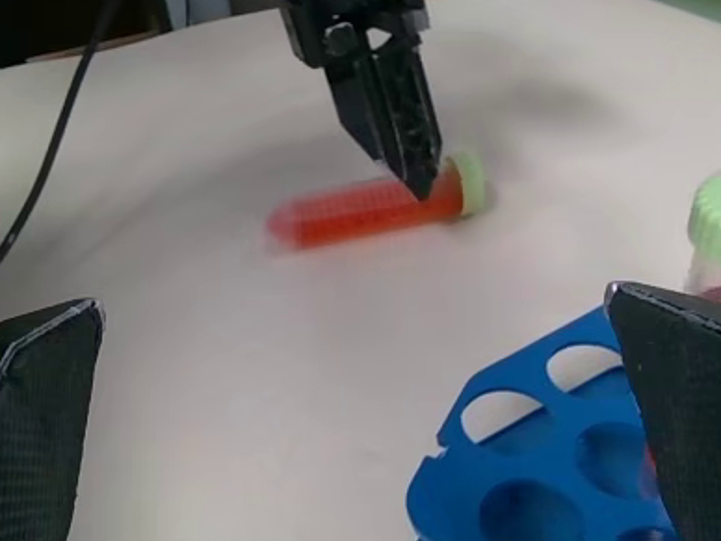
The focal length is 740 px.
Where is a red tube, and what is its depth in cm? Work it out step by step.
Position in the image: (365, 211)
Endpoints: (274, 237), (484, 180)
Apparent size = √((484 − 274)² + (237 − 180)²) = 218 px
Actual size ≈ 10.7 cm
Depth = focal length × actual size / apparent size = 740 × 10.7 / 218 = 36.3 cm
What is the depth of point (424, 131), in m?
0.323
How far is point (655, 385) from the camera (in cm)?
9.0
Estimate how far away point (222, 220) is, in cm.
40.7
